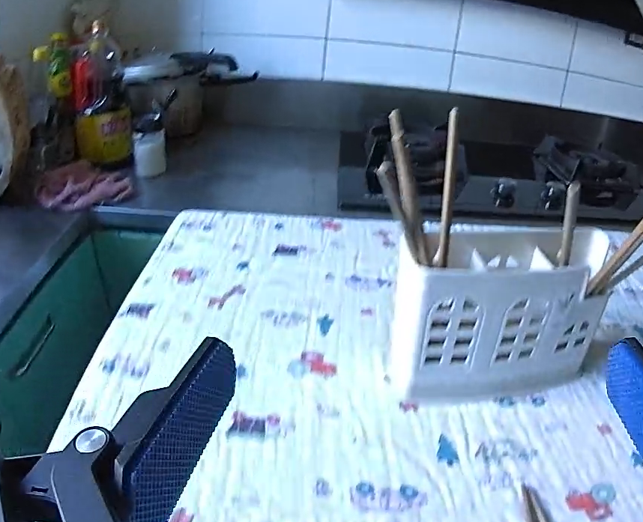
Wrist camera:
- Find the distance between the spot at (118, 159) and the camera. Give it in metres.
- Roughly 0.847 metres.
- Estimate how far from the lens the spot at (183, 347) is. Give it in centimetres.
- Its depth is about 45.1 centimetres.
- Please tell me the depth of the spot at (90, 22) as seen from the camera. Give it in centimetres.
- It's roughly 94.2 centimetres from the lens.
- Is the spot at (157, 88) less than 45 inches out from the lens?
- yes
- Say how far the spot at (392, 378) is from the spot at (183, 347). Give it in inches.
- ~8.2 inches
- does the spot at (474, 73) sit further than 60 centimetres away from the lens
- yes
